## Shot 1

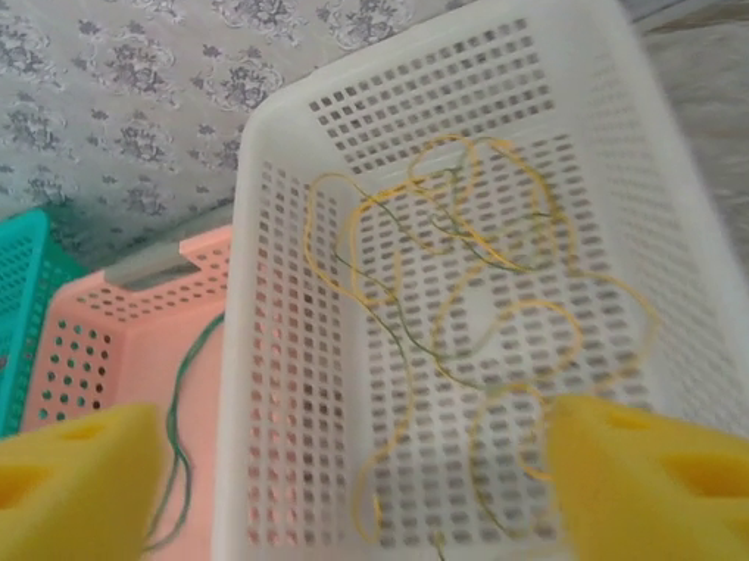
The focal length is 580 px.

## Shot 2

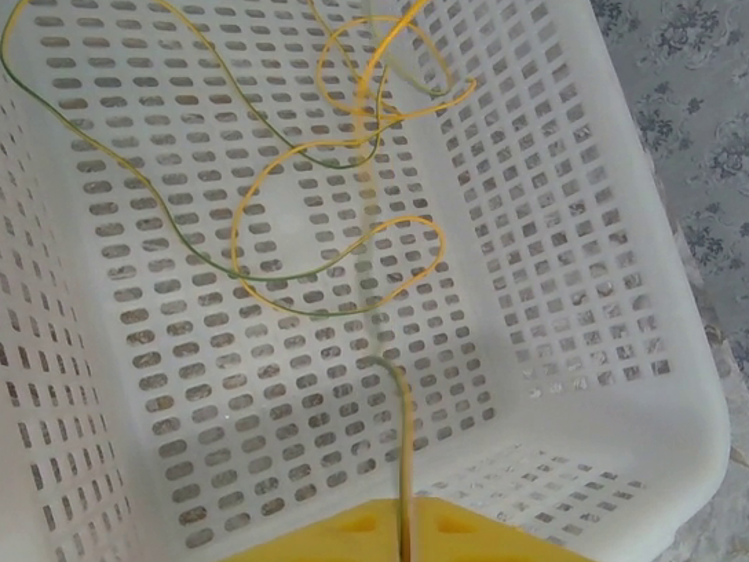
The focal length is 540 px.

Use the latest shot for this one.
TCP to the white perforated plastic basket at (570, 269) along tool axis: 186 mm
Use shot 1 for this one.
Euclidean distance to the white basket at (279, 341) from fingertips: 281 mm
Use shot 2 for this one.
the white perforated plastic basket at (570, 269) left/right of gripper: Right
